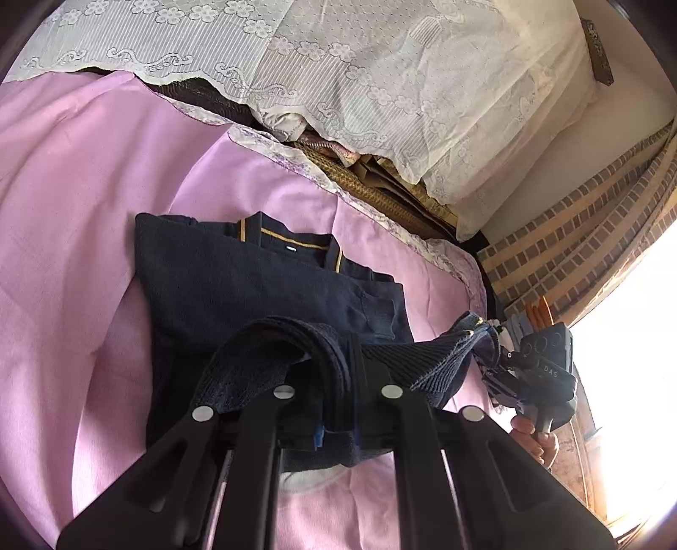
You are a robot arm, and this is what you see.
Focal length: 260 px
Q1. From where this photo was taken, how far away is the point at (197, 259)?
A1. 21.0cm

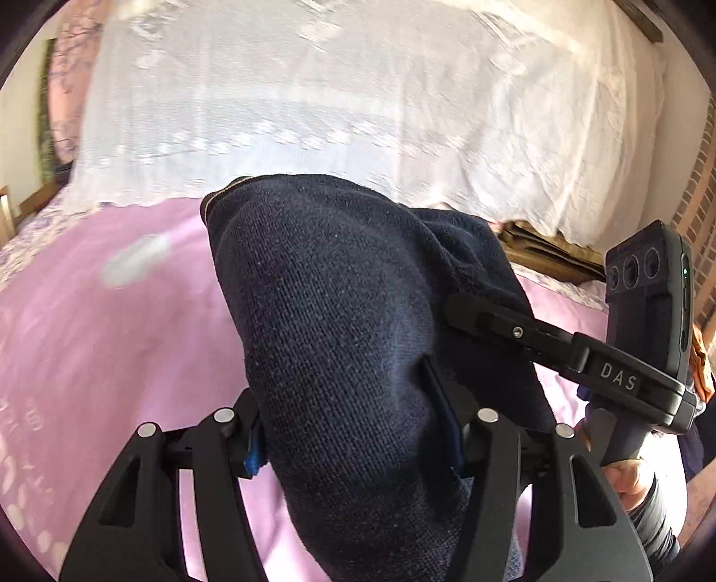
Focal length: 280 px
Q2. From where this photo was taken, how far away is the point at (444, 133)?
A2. 53.7cm

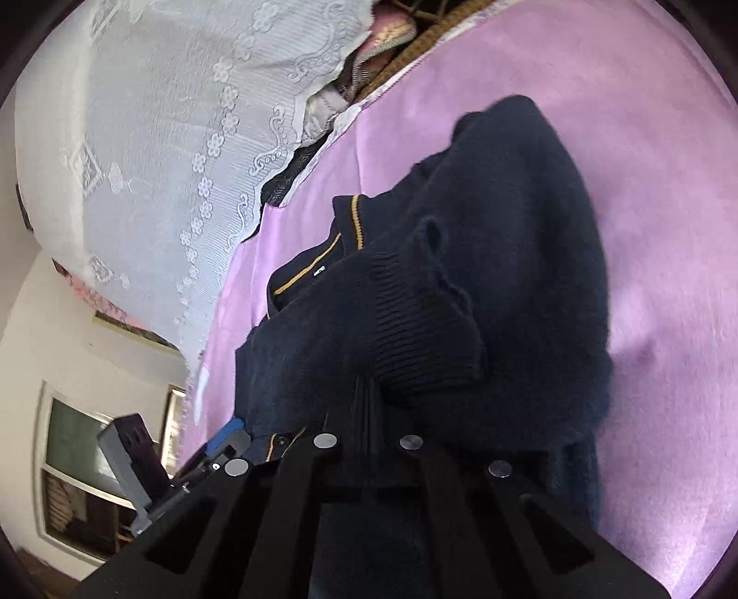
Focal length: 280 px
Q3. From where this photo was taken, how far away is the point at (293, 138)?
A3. 40.8cm

